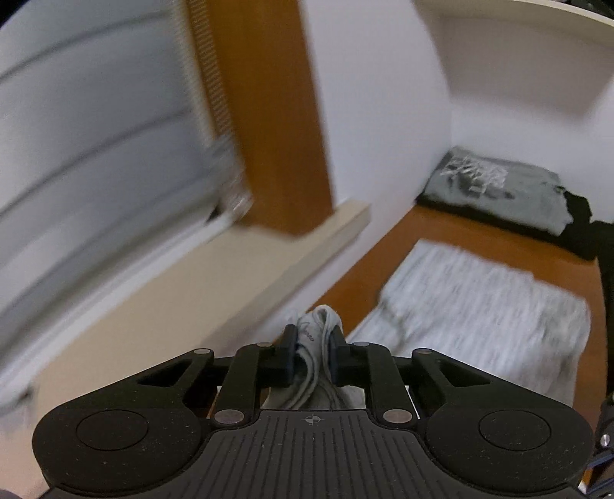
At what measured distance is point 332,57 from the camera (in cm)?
28.2

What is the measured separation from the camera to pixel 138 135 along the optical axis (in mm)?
229

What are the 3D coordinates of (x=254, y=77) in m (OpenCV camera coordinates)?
(-0.053, -0.172, 0.225)

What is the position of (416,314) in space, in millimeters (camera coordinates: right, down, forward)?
(127, 59, 334)

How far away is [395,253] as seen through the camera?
0.467m

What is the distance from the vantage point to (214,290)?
0.276 meters

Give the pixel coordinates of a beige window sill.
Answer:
[230, 269]

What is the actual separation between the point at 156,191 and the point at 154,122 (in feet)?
0.239

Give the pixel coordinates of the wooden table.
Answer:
[461,230]

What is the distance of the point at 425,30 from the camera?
44.4 cm

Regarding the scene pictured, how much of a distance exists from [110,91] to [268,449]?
30.2 centimetres

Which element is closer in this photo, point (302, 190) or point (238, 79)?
point (238, 79)

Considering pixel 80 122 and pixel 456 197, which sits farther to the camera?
pixel 456 197

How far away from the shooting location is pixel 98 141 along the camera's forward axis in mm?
198

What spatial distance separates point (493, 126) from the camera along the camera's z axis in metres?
0.604

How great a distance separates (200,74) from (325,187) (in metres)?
0.193

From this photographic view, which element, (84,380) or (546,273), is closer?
(84,380)

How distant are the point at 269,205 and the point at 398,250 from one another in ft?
0.823

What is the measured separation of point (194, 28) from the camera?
20.4cm
